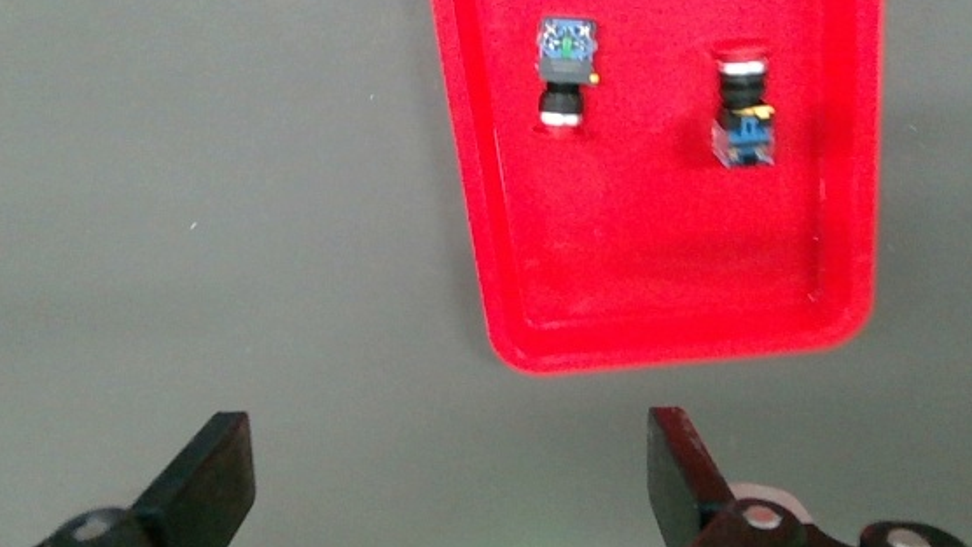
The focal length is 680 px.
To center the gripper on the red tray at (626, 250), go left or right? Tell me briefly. My answer: right.
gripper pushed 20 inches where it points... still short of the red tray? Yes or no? No
